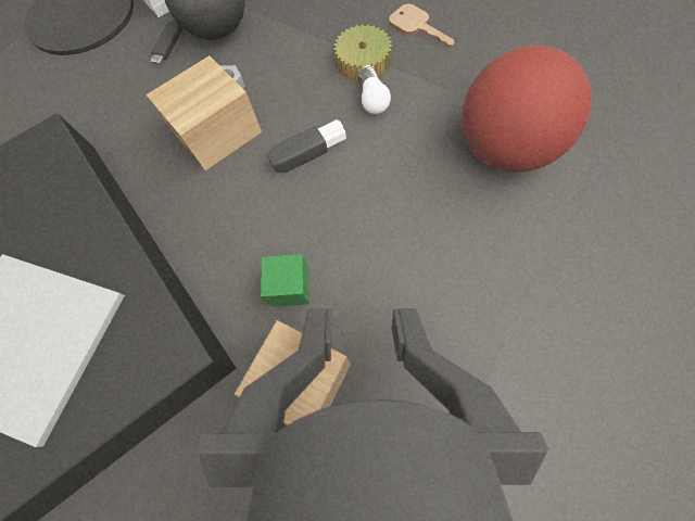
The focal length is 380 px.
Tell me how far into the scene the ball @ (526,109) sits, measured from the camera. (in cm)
18.8 cm.
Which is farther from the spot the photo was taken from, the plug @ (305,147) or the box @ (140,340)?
My answer is the plug.
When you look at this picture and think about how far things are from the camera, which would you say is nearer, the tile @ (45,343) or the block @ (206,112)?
The tile, I think.
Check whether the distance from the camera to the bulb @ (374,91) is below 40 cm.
yes
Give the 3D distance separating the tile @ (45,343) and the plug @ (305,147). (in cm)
It comes to 17.3 cm.
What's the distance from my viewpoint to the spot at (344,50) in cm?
Roughly 27.1 cm from the viewpoint.
